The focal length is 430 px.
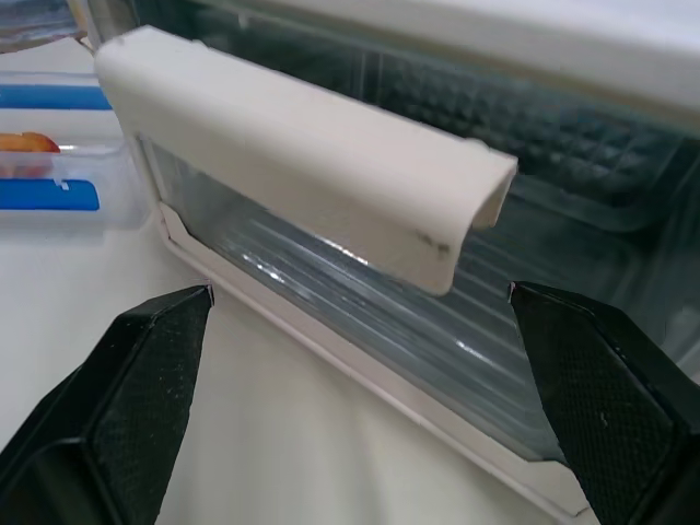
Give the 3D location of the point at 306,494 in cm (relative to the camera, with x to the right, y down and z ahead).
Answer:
(-1.6, 10.3, 19.0)

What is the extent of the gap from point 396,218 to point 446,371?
0.131 m

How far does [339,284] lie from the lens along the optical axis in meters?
0.241

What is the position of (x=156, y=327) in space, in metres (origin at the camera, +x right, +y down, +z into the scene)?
(-0.032, 0.011, 0.074)

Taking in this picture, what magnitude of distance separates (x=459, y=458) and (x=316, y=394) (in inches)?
2.97

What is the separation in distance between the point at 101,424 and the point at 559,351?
0.077m

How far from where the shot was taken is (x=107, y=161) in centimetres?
27.6

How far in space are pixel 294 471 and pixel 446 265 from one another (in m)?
0.148

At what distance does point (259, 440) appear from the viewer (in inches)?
8.15

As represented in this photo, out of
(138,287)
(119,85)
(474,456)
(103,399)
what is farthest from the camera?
(138,287)

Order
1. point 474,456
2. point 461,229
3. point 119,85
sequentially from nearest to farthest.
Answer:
point 461,229 < point 119,85 < point 474,456

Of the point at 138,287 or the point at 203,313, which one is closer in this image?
the point at 203,313

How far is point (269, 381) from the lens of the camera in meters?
0.228

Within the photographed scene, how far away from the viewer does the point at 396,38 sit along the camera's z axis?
0.369ft

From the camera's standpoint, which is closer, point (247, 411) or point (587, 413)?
point (587, 413)

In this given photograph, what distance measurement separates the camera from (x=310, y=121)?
10.5cm

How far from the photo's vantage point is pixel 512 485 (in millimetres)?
165

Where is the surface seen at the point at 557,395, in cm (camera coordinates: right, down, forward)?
(4.1, 2.6, 8.2)

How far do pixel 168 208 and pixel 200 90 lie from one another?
0.150m

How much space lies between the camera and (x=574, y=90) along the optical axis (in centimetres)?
9.2

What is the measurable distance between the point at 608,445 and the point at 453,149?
0.203ft

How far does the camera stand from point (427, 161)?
3.63 inches

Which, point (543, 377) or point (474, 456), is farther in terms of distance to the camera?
point (474, 456)
